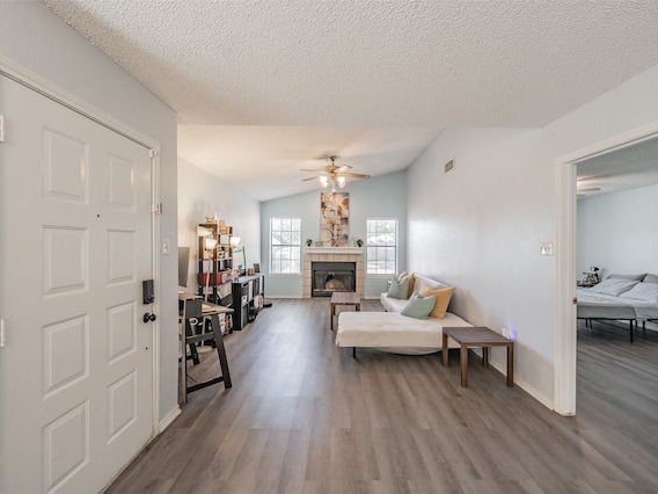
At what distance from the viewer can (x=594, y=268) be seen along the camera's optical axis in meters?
6.58

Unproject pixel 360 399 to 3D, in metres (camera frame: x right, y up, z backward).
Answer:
(0.29, -1.37, -2.79)

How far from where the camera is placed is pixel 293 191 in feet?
26.4

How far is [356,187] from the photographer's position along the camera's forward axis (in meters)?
8.29

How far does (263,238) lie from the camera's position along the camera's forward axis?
8.46 m

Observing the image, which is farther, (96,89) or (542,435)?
(542,435)

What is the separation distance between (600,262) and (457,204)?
444cm

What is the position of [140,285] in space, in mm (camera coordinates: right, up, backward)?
(-1237, -255, -2080)

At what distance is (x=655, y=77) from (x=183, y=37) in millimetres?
2626

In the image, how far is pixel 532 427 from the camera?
2343 millimetres

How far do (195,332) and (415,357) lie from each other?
9.37 ft

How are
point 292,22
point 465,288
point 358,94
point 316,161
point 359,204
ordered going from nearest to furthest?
point 292,22, point 358,94, point 465,288, point 316,161, point 359,204

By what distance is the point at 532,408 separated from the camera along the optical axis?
8.58 ft

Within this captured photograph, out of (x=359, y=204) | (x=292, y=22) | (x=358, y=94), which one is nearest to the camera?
(x=292, y=22)

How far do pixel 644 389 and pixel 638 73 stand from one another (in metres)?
2.87

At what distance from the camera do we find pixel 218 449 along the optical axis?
2119 millimetres

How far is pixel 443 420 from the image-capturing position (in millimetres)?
2449

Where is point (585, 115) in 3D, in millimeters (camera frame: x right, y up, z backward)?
(1914, 979, -2287)

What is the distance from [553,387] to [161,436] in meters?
3.10

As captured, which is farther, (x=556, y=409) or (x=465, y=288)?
(x=465, y=288)

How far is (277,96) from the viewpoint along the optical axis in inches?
86.8

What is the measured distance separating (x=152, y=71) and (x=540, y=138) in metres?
3.10
